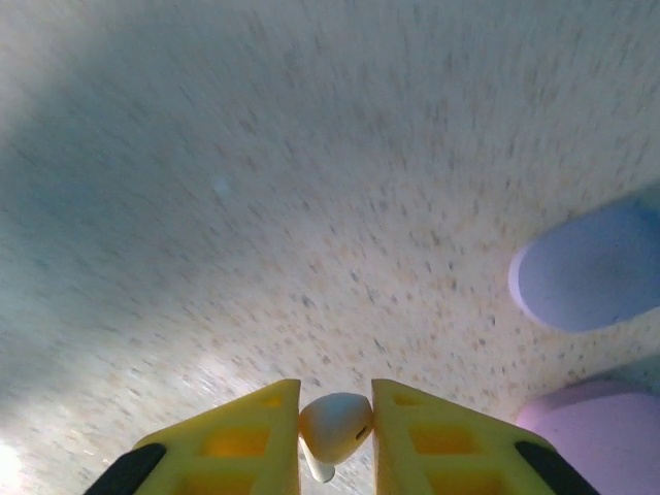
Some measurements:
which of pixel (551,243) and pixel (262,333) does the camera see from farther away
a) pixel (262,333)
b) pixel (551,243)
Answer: a
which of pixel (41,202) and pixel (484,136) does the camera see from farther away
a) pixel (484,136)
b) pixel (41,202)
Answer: b
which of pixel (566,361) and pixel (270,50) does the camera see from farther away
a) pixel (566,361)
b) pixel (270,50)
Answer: b
